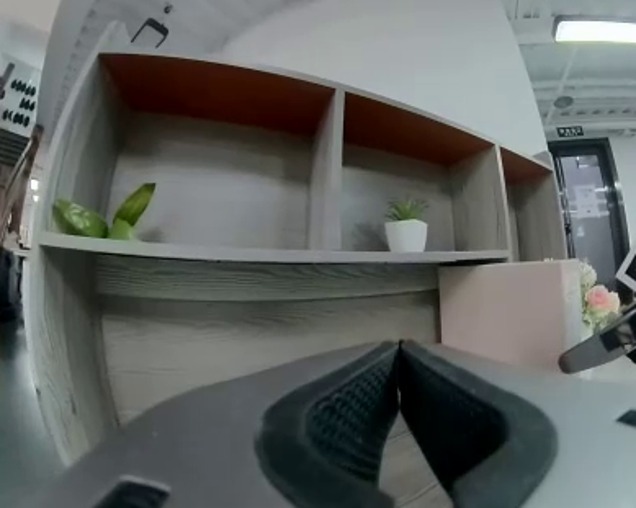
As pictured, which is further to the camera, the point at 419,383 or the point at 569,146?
the point at 569,146

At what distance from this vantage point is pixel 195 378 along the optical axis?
0.342 meters

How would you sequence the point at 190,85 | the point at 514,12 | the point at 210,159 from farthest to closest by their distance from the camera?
the point at 514,12
the point at 210,159
the point at 190,85

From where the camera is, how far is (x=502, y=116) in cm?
56.9

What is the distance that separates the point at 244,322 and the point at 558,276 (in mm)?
414

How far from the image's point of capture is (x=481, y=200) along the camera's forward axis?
1.264 ft

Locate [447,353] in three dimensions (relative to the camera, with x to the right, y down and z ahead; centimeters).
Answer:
(5.1, 4.4, 9.1)

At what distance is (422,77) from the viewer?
73.7 cm

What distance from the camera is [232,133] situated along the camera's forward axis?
1.217 ft

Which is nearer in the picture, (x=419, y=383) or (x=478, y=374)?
(x=478, y=374)

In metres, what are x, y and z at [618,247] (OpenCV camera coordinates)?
(3.764, 0.062, 1.673)

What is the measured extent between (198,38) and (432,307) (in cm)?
244.8

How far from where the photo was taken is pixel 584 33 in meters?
0.562

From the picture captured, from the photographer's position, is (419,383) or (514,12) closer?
(419,383)

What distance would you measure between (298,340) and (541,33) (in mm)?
2425

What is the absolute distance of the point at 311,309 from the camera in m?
0.384

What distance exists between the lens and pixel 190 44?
1.553m

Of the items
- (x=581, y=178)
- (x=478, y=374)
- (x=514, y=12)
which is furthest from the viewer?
(x=581, y=178)

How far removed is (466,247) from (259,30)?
6.781ft

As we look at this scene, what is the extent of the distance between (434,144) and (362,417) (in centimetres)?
44.0

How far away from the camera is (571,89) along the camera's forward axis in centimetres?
129.4

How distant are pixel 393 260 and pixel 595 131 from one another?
4.189m

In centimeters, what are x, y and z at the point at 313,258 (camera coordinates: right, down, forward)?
(-0.5, 0.5, 25.7)
